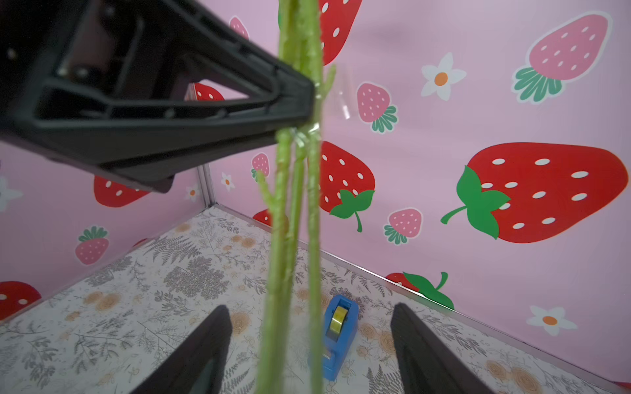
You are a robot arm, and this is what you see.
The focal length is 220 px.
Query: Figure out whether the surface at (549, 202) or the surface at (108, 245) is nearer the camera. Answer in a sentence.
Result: Of the two, the surface at (108, 245) and the surface at (549, 202), the one nearest the camera is the surface at (549, 202).
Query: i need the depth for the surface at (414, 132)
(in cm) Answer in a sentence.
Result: In camera coordinates, the surface at (414, 132) has a depth of 40.6cm.
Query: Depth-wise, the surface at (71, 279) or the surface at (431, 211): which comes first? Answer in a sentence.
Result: Of the surface at (71, 279) and the surface at (431, 211), the one in front from the camera's view is the surface at (431, 211).
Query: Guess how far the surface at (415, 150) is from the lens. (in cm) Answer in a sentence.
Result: The estimated depth of the surface at (415, 150) from the camera is 41.6cm.
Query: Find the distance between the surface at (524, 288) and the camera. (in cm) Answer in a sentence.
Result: Looking through the camera, the surface at (524, 288) is about 40.6cm away.
